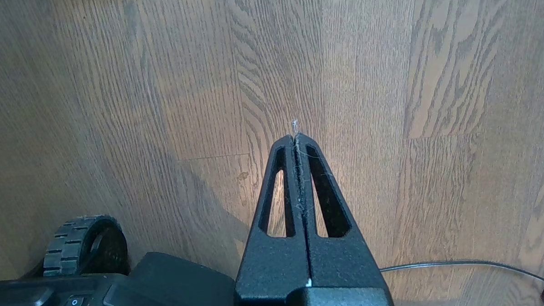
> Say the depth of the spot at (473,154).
47.8 centimeters from the camera.
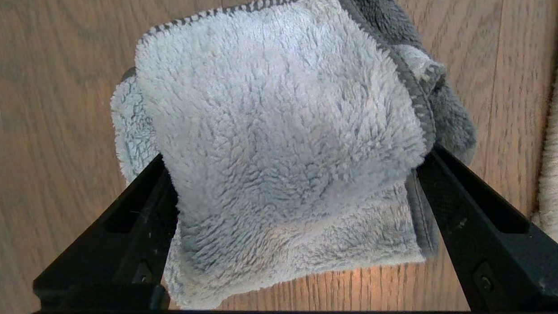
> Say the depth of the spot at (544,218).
14.5 centimeters from the camera.
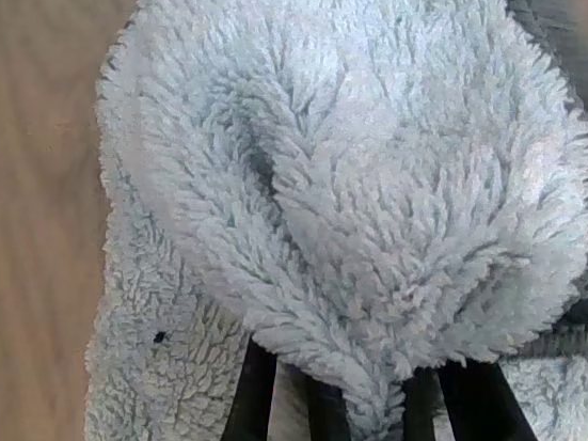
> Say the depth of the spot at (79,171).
17.9 centimeters from the camera.
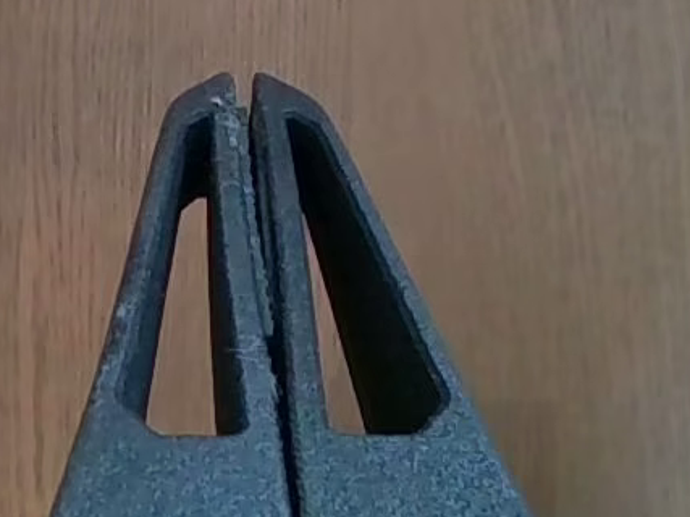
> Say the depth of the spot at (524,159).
65.2 centimeters from the camera.
